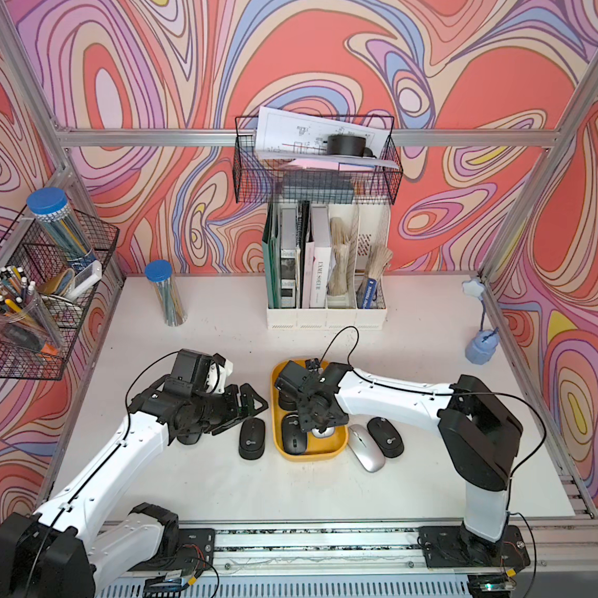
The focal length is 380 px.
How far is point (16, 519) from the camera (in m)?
0.42
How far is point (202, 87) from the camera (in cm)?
85.4
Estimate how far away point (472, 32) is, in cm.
77.8
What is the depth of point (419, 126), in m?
0.92
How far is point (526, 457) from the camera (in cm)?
51.7
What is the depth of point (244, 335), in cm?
108.9
